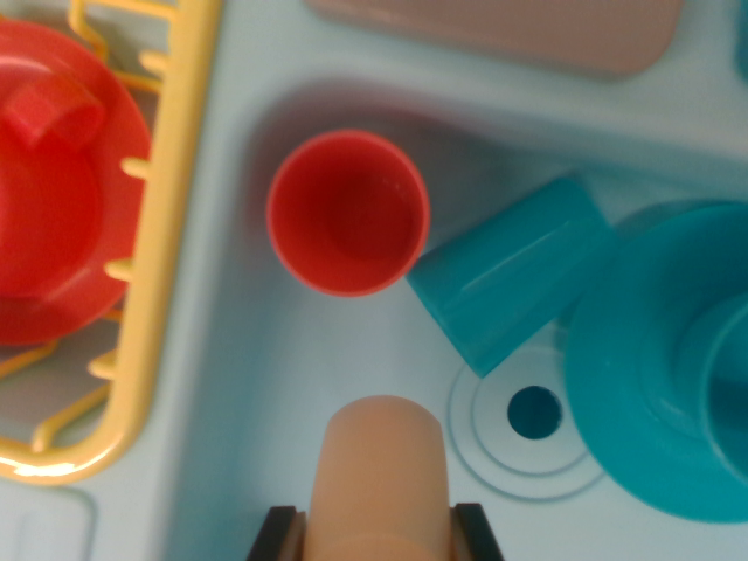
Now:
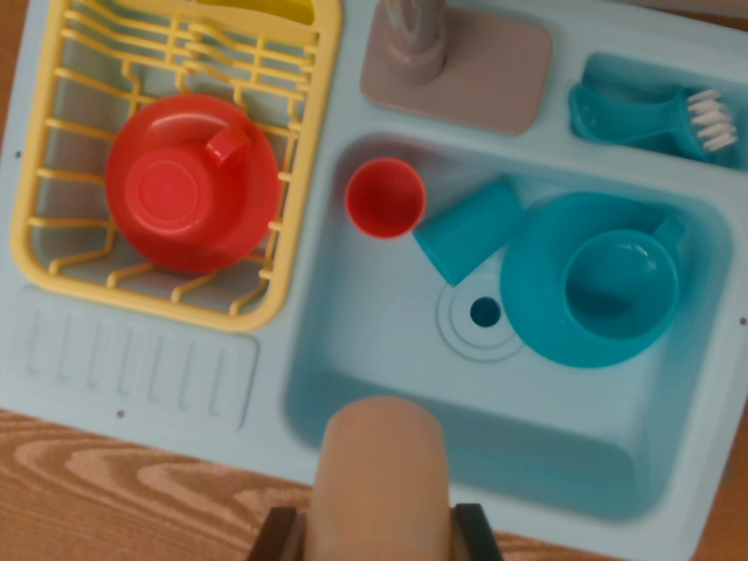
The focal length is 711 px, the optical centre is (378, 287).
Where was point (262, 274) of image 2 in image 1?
[95, 369]
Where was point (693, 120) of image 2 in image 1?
out of view
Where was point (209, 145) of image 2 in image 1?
[11, 108]
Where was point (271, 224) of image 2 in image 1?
[112, 269]
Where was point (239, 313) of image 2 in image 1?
[52, 447]
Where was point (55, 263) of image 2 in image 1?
out of view
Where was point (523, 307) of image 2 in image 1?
[606, 410]
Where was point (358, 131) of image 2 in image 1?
[289, 75]
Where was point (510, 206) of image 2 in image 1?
[588, 227]
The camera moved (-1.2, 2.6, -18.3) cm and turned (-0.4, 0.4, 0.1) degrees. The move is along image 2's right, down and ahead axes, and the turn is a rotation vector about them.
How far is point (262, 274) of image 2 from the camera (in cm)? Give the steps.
Match in image 1: (95, 369)
Lens distortion: small
Without the rotation = (95, 369) rotated by (0.4, -0.4, -0.1) degrees = (90, 365)
Disparity in x = 90 - 262 = -172 px
Pixels from centre = 90 - 378 = -288 px
Depth = (focal length * move right - pixels from centre * move ahead) / disparity = (711 * (-1.2) - (-288) * (-18.3)) / (-172) = (-853.2 - 5270.4) / (-172) = -6123.6 / (-172) = 35.6 cm
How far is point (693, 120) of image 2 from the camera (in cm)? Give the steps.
Match in image 1: out of view, so can't triangulate
Depth ≈ 35.4 cm
